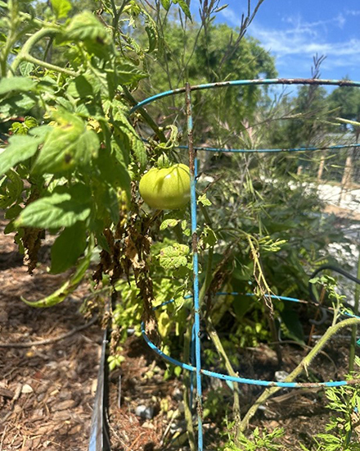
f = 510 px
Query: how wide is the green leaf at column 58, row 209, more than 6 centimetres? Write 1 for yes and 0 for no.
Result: 0
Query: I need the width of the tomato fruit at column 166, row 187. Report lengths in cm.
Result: 7.3 centimetres.
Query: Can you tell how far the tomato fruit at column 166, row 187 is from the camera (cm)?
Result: 72.4 centimetres.
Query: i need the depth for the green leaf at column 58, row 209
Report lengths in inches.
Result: 18.9 inches.
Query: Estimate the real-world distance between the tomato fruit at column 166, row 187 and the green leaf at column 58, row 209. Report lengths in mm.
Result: 264 millimetres.
